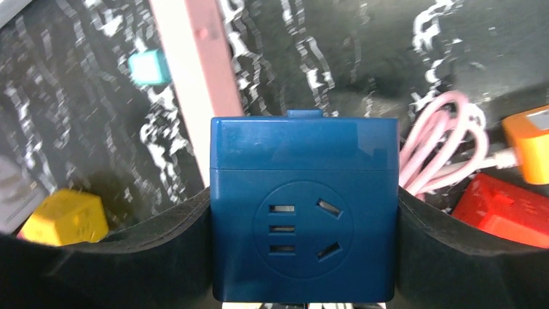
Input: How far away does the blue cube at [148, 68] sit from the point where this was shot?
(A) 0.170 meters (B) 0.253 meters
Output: (B) 0.253 meters
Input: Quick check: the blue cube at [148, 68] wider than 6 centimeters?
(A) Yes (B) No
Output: (B) No
